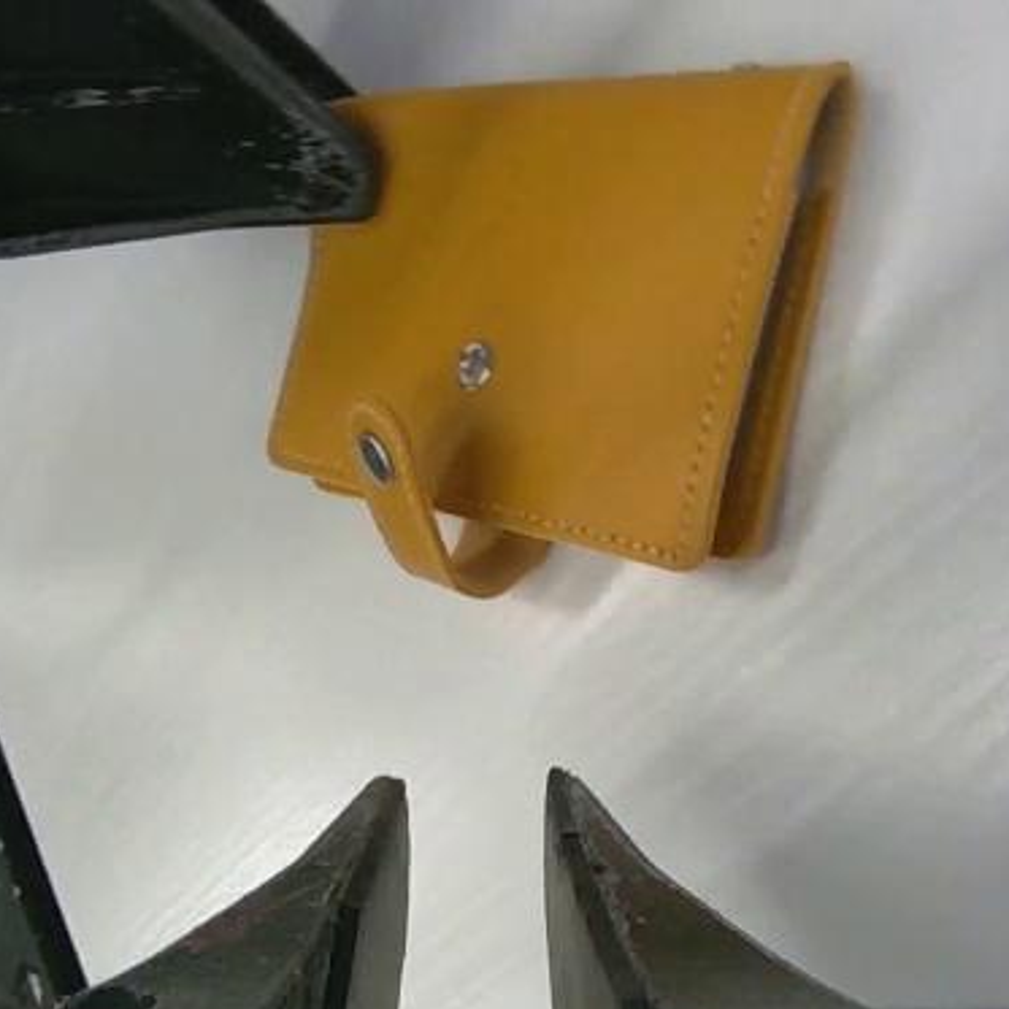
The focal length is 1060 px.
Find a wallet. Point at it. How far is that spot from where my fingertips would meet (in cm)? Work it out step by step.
Where the fingertips would meet: pixel (476, 802), depth ~ 14.9 cm
Wallet: pixel (553, 350), depth ~ 17.2 cm
Ahead = object depth - fingertip depth = 17.2 - 14.9 = 2.3 cm
Right of the fingertips ~ 1.2 cm
Down from the fingertips ~ -7.0 cm
Total distance = sqrt(ahead**2 + right**2 + down**2) = sqrt(2.3**2 + 1.2**2 + (-7.0)**2) = 7.5 cm
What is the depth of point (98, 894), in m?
0.283
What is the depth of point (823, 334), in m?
0.159
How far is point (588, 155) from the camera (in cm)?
16.9
